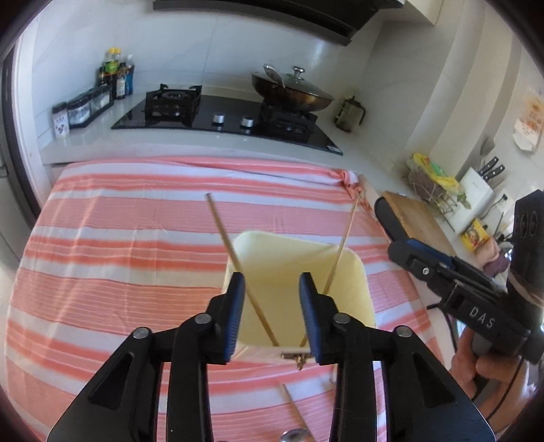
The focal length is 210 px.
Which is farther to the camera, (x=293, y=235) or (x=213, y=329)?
(x=293, y=235)

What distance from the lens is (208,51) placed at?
2.182 feet

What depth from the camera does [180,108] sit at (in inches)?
22.60

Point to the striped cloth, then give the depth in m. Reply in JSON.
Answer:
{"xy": [119, 258], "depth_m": 0.270}

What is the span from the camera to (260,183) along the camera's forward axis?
1.635ft

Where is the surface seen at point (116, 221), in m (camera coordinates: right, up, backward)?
(-0.284, 0.006, -0.312)

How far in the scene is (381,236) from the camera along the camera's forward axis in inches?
19.58

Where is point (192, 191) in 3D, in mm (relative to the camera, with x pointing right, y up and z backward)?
(-163, 71, -418)

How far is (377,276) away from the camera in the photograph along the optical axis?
0.395 meters

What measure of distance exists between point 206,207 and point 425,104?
2.729 ft

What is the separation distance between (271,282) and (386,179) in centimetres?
61.6

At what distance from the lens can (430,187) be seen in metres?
0.604

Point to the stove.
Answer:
(224, 116)

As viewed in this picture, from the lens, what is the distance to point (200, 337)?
69 mm

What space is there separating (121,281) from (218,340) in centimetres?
27.4

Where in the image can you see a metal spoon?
[296,436]

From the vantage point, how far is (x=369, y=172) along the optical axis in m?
0.639

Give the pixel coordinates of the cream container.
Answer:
[296,272]

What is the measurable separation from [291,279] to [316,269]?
0.036 m

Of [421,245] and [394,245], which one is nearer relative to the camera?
[394,245]

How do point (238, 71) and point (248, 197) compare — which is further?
point (238, 71)
